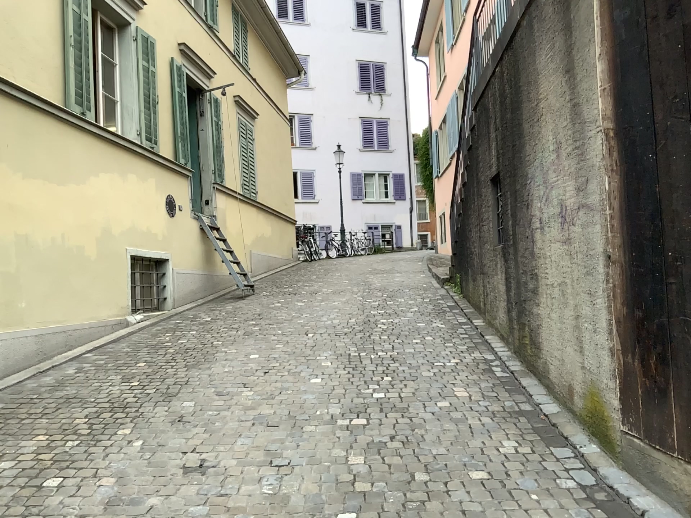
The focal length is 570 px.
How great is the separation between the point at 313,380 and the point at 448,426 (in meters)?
1.43

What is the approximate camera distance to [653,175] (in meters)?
2.65

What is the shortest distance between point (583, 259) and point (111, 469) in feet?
9.80

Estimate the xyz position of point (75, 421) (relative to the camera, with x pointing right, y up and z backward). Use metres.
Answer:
(-1.85, -1.13, -4.02)

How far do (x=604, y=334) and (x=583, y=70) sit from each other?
59.3 inches

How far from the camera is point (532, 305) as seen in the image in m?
4.59

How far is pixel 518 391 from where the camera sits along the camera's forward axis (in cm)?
446

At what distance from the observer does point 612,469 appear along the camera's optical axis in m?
3.06

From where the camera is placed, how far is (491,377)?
4.80 metres

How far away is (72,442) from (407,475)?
212 cm

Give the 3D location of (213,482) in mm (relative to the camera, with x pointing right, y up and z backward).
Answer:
(-676, -1195, -3064)

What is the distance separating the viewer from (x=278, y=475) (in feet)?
10.3

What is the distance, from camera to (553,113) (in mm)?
3855

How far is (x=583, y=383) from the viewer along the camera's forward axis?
138 inches

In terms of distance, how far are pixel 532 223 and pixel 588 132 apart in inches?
52.1

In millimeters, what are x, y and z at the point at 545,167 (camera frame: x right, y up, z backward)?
(1465, 656, -4090)

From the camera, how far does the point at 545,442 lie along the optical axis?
11.5 ft
